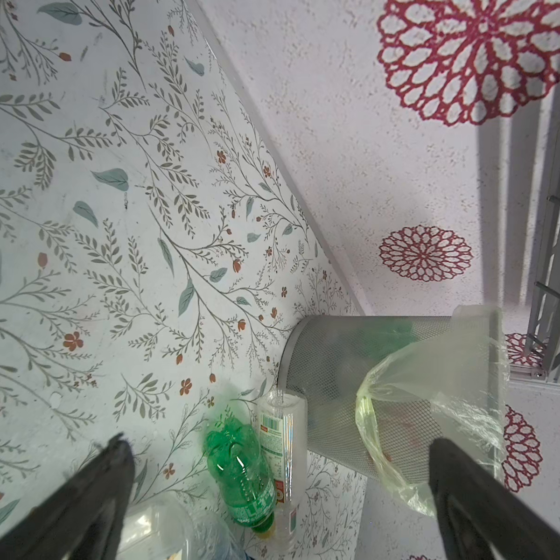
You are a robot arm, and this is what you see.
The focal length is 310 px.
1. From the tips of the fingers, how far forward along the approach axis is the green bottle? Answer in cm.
~16.3 cm.
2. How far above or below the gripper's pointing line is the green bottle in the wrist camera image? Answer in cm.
Down 23.7 cm.
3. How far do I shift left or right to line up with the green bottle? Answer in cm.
Left 5.2 cm.
